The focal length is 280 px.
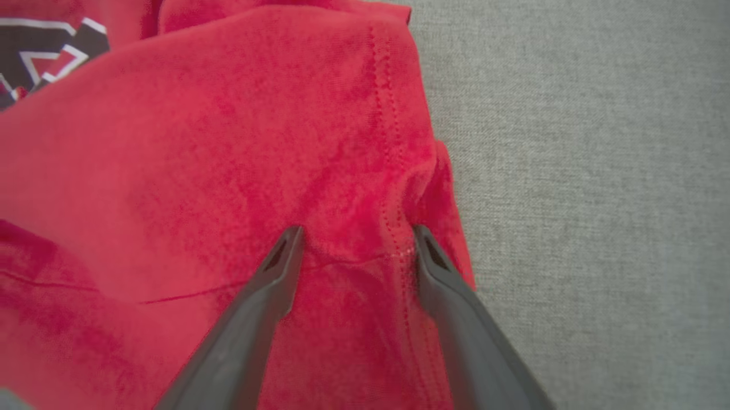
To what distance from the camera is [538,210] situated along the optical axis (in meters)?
0.102

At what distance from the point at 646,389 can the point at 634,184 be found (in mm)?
72

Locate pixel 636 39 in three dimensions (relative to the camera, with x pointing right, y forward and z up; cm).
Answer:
(11.6, 11.4, 8.0)

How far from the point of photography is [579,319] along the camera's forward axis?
3.70 inches

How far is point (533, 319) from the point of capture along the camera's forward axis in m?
0.096

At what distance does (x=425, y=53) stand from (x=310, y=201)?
0.082m

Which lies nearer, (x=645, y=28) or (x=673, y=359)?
(x=673, y=359)

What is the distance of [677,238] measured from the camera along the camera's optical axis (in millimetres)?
95

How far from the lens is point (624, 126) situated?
0.105 metres

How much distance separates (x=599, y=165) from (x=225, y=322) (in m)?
0.135

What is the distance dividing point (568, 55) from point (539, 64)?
13mm

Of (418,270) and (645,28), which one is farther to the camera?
(645,28)

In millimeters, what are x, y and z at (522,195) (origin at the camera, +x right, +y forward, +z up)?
(58, 103, 11)

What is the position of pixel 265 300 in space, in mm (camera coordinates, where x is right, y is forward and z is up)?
(-27, 75, -20)

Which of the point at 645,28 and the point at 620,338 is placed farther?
the point at 645,28

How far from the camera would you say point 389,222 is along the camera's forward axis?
3.71 inches

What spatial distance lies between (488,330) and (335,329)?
2.06 inches

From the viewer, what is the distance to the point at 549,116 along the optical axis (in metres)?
0.108

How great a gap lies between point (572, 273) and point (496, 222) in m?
0.031

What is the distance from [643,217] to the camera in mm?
98

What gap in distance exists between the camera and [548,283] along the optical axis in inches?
3.81
